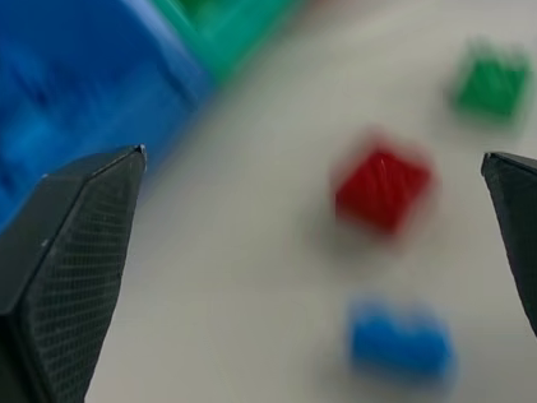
- camera-to-red block distance: 19.8 cm
- width of the red block in scene: 2.8 cm
